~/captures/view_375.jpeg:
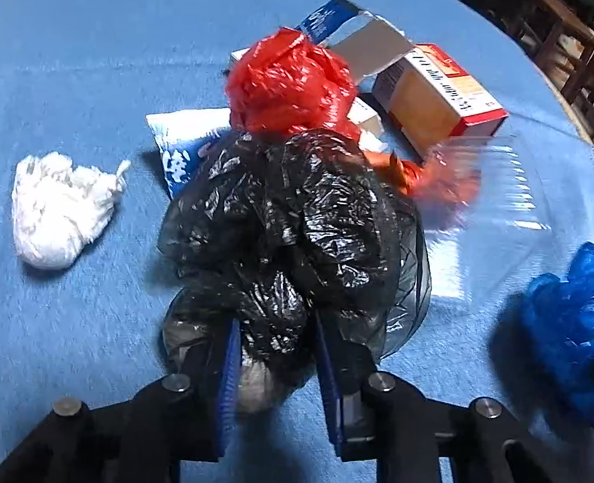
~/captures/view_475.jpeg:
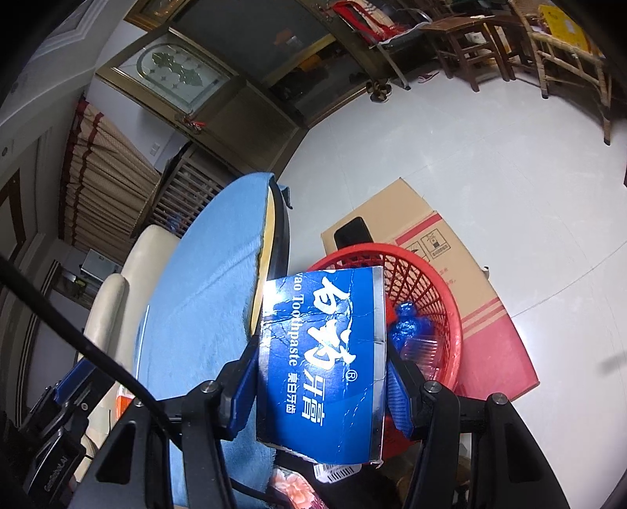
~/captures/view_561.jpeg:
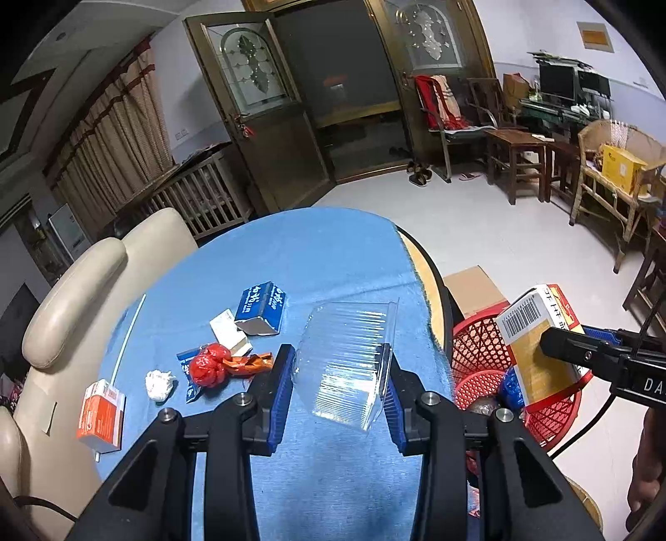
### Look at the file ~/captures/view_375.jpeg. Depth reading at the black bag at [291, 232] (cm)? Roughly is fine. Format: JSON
{"answer_cm": 12}

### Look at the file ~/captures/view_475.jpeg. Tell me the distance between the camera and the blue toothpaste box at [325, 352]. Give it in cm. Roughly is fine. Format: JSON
{"answer_cm": 9}

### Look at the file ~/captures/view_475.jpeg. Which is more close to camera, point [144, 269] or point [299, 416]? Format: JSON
{"answer": "point [299, 416]"}

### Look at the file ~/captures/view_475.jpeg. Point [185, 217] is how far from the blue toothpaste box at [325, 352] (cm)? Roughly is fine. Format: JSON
{"answer_cm": 254}

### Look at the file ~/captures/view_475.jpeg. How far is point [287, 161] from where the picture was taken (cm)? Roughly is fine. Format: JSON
{"answer_cm": 205}

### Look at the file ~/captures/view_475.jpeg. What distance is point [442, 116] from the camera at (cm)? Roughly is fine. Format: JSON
{"answer_cm": 106}

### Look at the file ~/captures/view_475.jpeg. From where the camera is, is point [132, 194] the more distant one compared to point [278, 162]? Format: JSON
{"answer": true}

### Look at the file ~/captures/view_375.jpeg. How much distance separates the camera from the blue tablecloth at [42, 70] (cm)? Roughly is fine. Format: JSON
{"answer_cm": 22}

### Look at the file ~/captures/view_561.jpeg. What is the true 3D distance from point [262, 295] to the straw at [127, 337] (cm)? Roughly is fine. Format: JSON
{"answer_cm": 50}

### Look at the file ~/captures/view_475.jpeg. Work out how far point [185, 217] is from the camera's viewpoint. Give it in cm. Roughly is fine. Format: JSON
{"answer_cm": 217}

